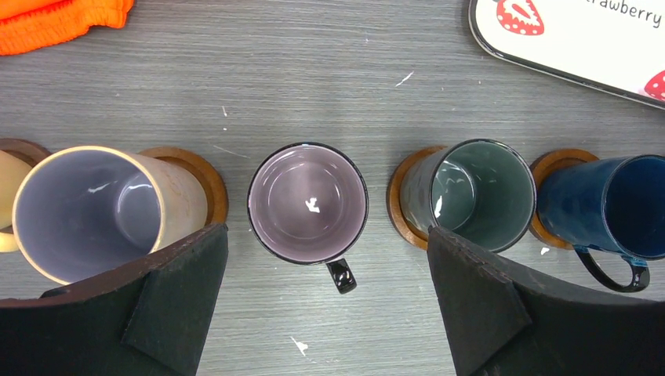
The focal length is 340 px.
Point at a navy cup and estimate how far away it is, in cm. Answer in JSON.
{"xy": [601, 196], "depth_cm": 27.8}
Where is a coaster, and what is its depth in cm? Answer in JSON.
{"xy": [561, 158], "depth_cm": 36.1}
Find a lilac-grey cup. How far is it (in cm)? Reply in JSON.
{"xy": [308, 203], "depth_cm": 33.6}
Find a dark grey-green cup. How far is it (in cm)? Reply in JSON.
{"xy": [467, 189], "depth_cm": 35.1}
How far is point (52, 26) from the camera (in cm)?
30.3
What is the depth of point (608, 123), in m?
0.379
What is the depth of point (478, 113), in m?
0.362
